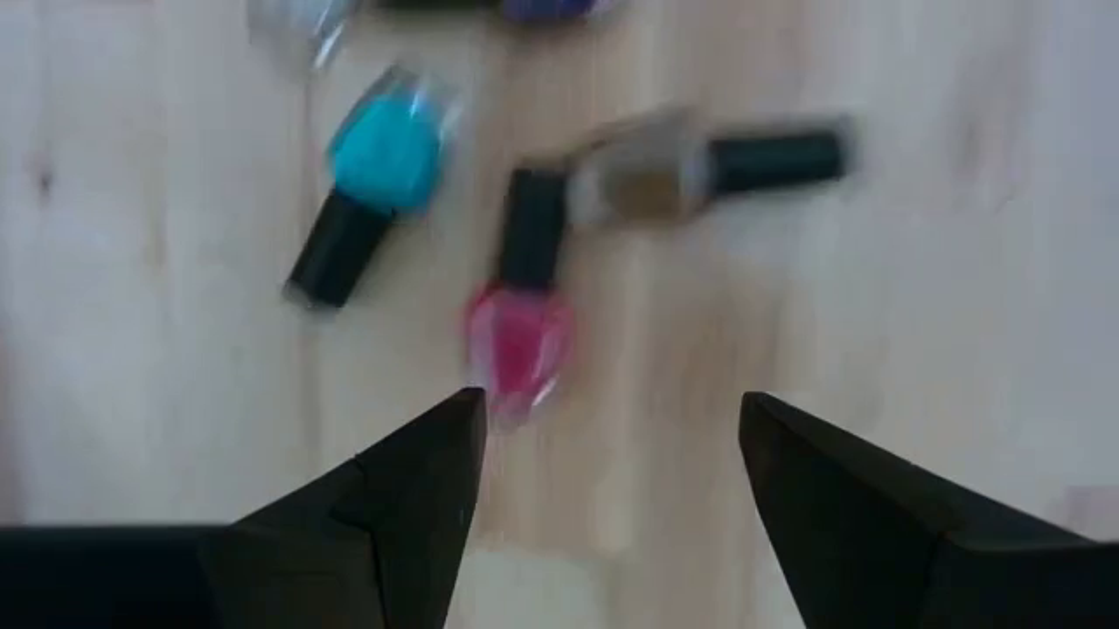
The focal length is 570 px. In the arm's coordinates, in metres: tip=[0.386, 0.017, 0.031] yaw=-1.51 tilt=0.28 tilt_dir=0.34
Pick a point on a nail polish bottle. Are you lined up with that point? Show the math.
Nail polish bottle: at (518, 315)
Spot straight below the gripper: (610, 372)
Offset right in the picture ≈ -0.023 m
Offset up in the picture ≈ 0.015 m
Picture right, in the arm's axes = (cos(yaw), sin(yaw)) = (cos(-1.51), sin(-1.51)) = (0.061, -0.998)
Picture up, in the arm's axes = (-sin(yaw), cos(yaw)) = (0.998, 0.061)
Move = offset right · picture right + offset up · picture up = -0.023 · (0.061, -0.998) + 0.015 · (0.998, 0.061) = (0.014, 0.024) m
Target = tip + move = (0.386, 0.017) + (0.014, 0.024) = (0.400, 0.041) m
Length of the move = √(0.014² + 0.024²) = 0.028 m
Lined up (within 0.02 m)? 0.028 ≥ 0.02, so no
